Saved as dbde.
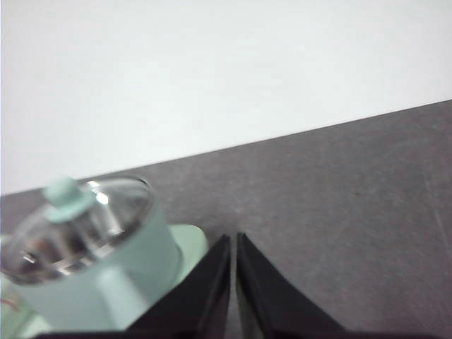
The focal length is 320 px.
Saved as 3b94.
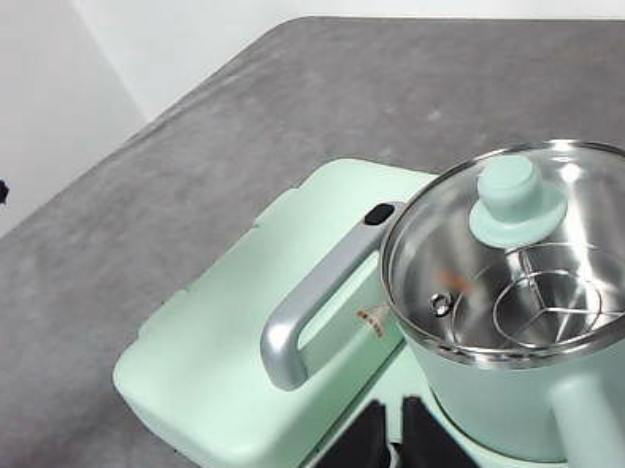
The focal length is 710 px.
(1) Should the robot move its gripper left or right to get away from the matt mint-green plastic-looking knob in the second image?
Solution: Left.
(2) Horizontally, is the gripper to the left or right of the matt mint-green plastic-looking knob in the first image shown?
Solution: Right.
